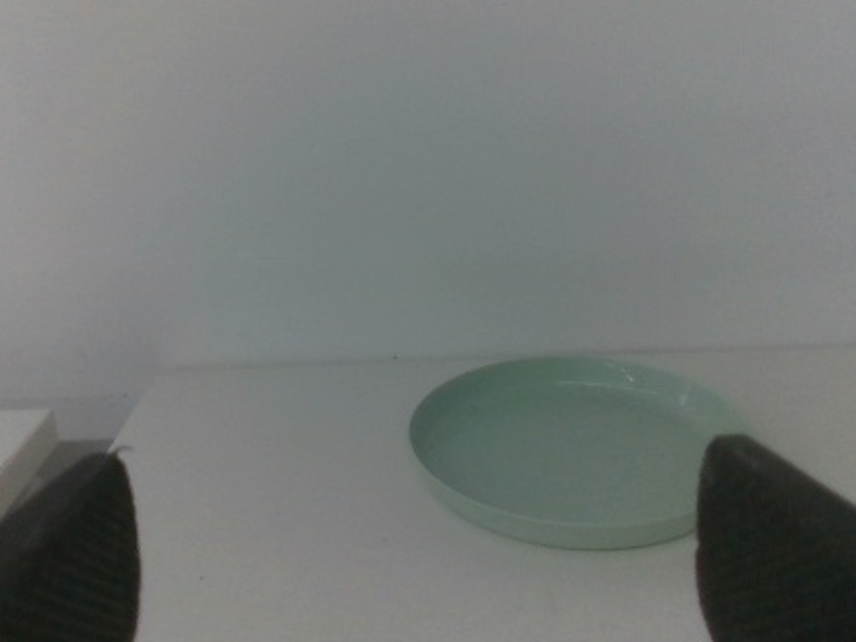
Question: Which side of the fingers is the green bowl at [581, 449] on, and how far over?
Answer: right 105 millimeters

Question: Forward distance along the gripper's axis, fingertips to the green bowl at [581, 449]?
Answer: ~343 millimeters

